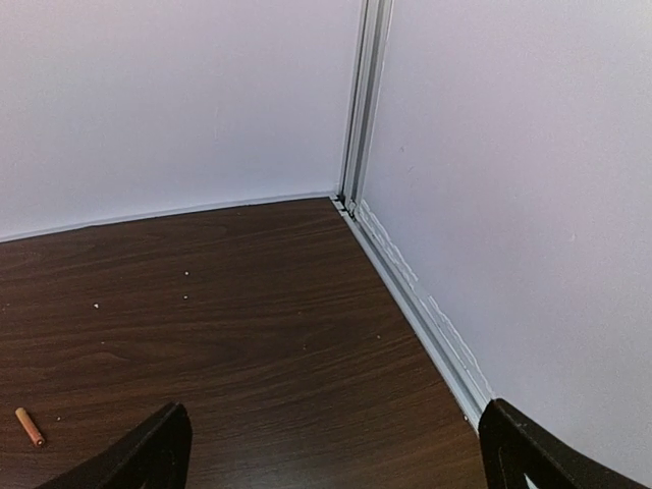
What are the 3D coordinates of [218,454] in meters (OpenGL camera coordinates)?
(-0.087, -0.164, -0.222)

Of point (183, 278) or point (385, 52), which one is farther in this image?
point (385, 52)

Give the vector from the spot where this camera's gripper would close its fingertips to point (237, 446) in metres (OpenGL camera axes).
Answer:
(-0.074, -0.104, -0.138)

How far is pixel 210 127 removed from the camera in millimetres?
439

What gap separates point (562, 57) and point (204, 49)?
0.40 metres

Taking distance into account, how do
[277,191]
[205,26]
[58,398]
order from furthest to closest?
1. [277,191]
2. [205,26]
3. [58,398]

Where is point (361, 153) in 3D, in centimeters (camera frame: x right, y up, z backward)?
(4.7, 13.8, -52.5)

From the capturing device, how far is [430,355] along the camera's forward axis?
1.043ft

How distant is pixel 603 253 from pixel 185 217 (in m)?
0.48

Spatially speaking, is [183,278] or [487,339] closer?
[487,339]

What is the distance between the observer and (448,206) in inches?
14.21

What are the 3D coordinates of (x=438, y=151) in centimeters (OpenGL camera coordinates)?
(11.9, 10.1, -36.3)

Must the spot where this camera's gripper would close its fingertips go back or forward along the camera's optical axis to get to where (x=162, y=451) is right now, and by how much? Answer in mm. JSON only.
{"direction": "back", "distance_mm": 18}

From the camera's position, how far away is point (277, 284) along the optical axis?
377 mm

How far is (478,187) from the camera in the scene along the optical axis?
1.028 ft

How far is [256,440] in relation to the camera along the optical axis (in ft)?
0.78

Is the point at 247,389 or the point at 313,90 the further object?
the point at 313,90

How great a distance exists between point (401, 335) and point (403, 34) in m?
0.36

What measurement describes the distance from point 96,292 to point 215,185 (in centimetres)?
23.6

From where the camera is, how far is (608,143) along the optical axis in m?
0.18

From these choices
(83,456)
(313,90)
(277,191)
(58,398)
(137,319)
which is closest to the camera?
(83,456)

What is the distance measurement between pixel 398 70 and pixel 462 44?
12.8cm

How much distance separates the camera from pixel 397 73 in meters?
0.41

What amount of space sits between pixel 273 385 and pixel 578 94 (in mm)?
337

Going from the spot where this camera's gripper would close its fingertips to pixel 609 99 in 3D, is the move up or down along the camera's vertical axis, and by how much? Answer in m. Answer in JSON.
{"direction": "up", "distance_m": 0.151}

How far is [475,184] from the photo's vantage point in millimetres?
318

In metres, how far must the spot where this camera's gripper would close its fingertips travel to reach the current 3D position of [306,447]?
0.18
